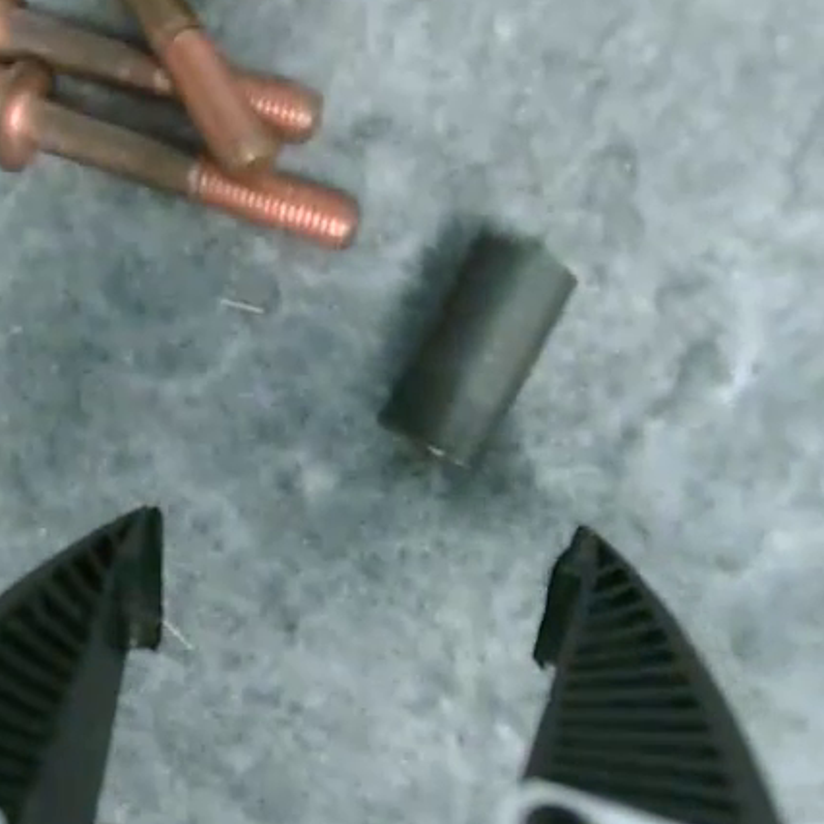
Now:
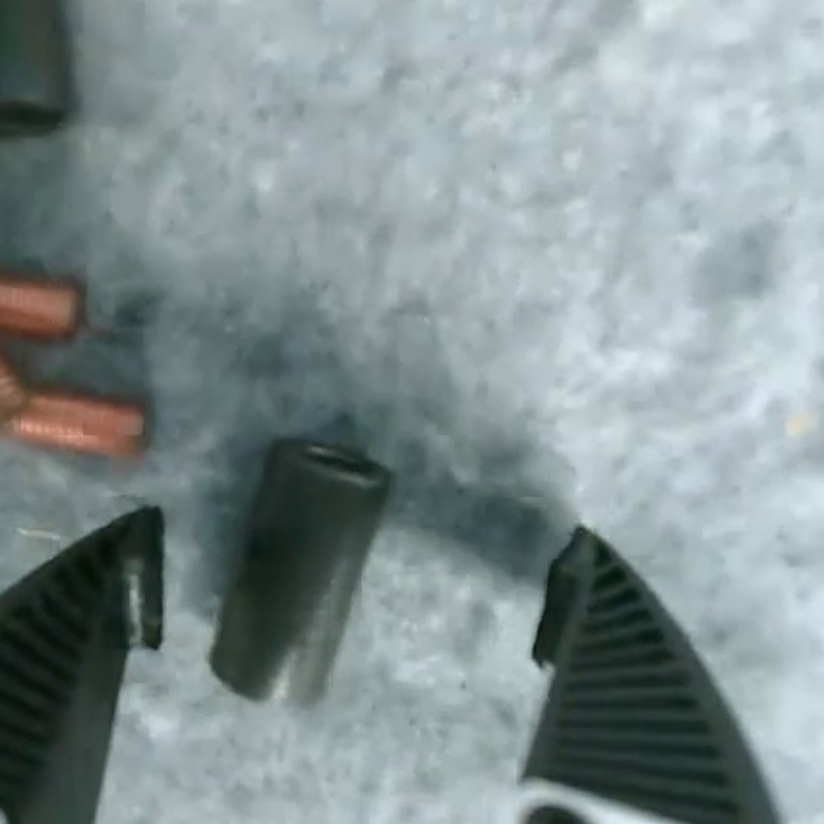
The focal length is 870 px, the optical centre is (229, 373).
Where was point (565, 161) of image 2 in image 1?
[777, 40]
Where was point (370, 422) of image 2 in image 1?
[560, 246]
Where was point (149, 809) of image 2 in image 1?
[286, 565]
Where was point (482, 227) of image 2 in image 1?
[692, 90]
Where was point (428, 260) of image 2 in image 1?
[638, 112]
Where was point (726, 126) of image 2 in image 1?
out of view
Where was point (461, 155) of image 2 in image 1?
[683, 28]
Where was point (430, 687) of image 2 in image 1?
[570, 489]
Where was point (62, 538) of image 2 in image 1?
[258, 314]
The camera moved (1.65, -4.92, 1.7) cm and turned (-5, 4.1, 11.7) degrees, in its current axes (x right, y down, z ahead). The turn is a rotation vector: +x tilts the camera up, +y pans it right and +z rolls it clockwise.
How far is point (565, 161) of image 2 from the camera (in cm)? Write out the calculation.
Match in image 1: (777, 40)
Lens distortion: small
Corrected for the turn = (777, 40) rotated by (5, -4.1, -11.7) degrees = (630, -135)
Disparity in y = -135 - 161 = -296 px
Pixels from centre = -135 - 373 = -508 px
Depth = (focal length * move down - pixels from centre * move ahead) / disparity = (870 * (-4.92) - (-508) * 1.7) / (-296) = (-4280.4 - (-863.6)) / (-296) = -3416.8 / (-296) = 11.5 cm
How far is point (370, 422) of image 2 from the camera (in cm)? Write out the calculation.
Match in image 1: (560, 246)
Lens distortion: small
Corrected for the turn = (560, 246) rotated by (5, -4.1, -11.7) degrees = (457, 113)
Disparity in y = 113 - 422 = -309 px
Pixels from centre = 113 - 373 = -260 px
Depth = (focal length * move down - pixels from centre * move ahead) / disparity = (870 * (-4.92) - (-260) * 1.7) / (-309) = (-4280.4 - (-442)) / (-309) = -3838.4 / (-309) = 12.4 cm
